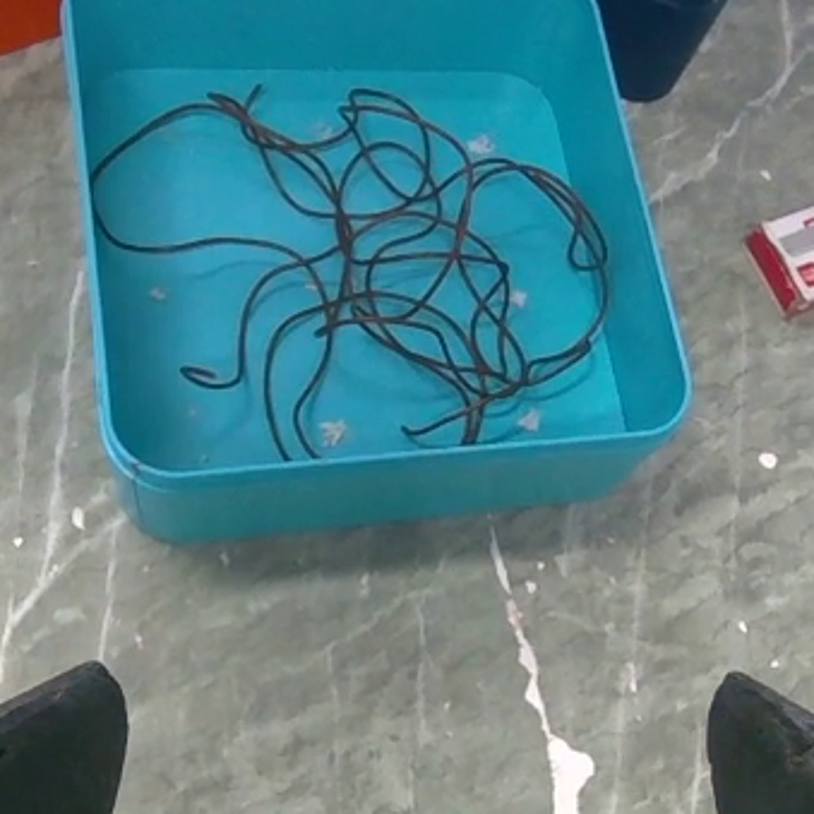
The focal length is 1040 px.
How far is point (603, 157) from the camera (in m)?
0.372
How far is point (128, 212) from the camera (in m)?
0.366
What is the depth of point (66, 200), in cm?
36.6
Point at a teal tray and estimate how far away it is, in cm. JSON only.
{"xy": [402, 486], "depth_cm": 32.8}
